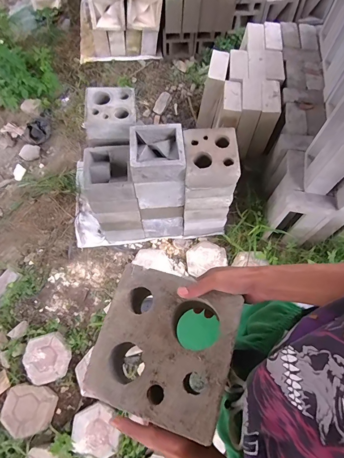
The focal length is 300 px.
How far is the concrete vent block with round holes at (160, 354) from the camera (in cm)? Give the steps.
Opposite edges: (192, 279), (145, 419)
Physical size: about 22.6 cm
Size in the image = sqrt((192 - 145)^2 + (419 - 279)^2) = 148 px
Depth = focal length * physical size / size in the image = 300 * 22.6 / 148 = 45.8 cm
